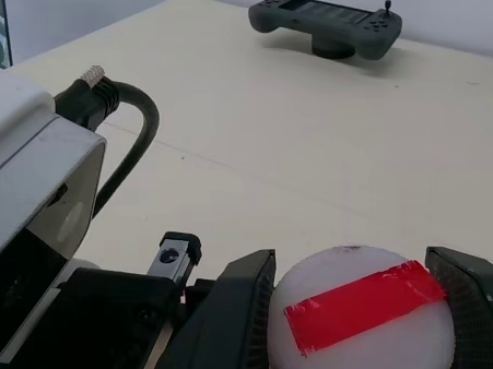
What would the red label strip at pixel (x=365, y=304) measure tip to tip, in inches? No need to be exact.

about 1 inch

